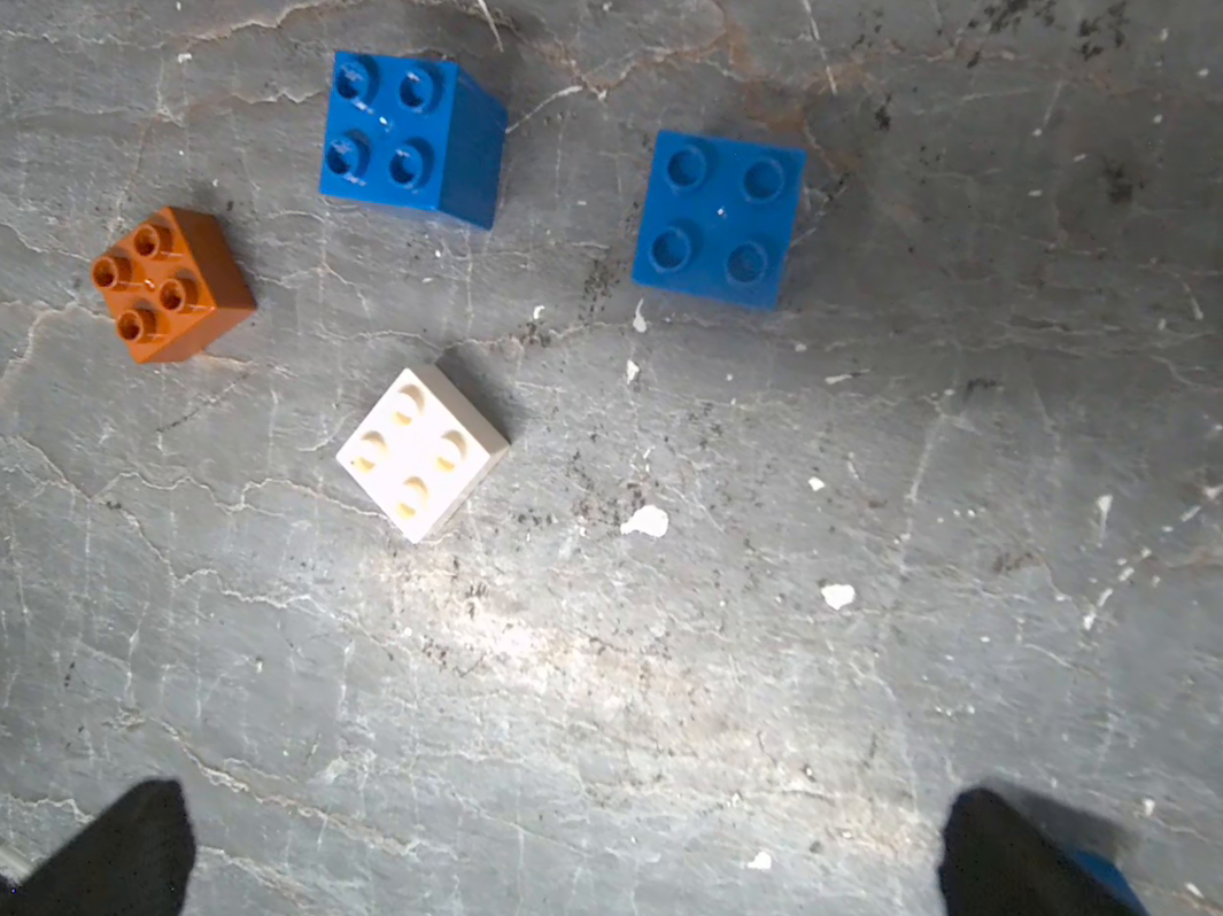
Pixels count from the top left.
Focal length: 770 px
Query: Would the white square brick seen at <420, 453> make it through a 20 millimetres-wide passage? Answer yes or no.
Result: No
